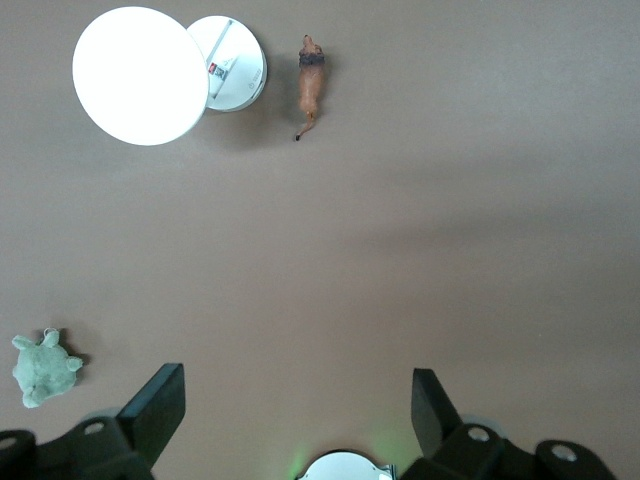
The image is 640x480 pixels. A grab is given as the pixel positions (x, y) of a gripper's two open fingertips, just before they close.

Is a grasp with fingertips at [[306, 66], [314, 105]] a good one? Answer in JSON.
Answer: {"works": false, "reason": "too_narrow"}

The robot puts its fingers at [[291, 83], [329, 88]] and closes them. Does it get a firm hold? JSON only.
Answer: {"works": true}

